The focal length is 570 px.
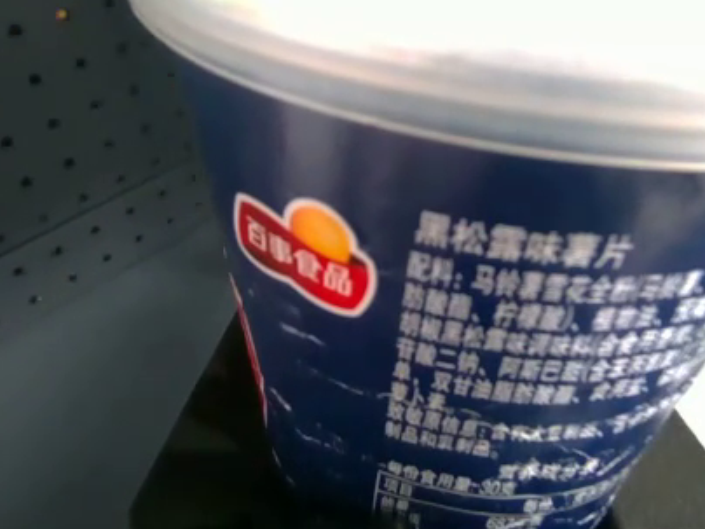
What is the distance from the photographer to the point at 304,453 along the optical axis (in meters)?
0.066

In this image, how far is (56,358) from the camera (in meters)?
0.335

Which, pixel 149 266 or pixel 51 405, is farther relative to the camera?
pixel 149 266

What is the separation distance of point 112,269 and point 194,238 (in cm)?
6.1

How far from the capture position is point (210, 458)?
76mm

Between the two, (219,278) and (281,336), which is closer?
(281,336)

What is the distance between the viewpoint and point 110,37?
29.9 centimetres

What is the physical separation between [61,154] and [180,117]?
0.248ft

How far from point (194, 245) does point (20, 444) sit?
0.536 ft

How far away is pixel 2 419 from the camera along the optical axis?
1.009 ft

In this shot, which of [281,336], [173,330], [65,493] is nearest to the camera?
[281,336]

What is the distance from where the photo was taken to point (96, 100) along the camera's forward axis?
1.018 ft

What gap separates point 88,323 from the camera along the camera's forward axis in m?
0.351

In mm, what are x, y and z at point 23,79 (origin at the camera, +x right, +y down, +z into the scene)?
(-159, -89, 276)

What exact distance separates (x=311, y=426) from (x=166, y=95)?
1.052ft

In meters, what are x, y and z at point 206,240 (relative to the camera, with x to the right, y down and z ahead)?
(-0.104, -0.017, 0.409)

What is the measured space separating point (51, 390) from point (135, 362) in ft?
0.153

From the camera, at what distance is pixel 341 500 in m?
0.068

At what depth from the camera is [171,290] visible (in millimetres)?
375

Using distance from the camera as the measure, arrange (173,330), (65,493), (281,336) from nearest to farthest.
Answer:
(281,336) → (65,493) → (173,330)

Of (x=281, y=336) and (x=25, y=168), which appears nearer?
(x=281, y=336)

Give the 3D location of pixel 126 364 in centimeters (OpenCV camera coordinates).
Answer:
(-13.2, 5.8, 33.4)

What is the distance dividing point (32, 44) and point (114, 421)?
0.193 metres
